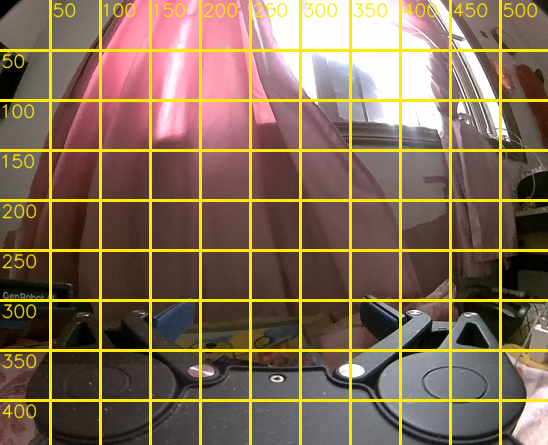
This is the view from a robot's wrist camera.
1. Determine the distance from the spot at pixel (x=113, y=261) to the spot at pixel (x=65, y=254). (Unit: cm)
15.6 centimetres
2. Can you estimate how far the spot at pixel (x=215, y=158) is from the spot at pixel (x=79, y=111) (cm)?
40.9 centimetres
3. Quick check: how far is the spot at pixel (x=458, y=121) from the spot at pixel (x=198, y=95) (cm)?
79.2 centimetres
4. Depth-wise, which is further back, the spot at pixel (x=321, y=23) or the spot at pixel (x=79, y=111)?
The spot at pixel (x=321, y=23)
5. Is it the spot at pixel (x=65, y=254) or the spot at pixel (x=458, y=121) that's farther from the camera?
The spot at pixel (x=458, y=121)
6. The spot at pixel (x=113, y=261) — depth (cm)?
55.8 centimetres
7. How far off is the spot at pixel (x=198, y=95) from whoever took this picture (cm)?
57.9 centimetres
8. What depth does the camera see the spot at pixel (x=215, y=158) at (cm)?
58.7 centimetres
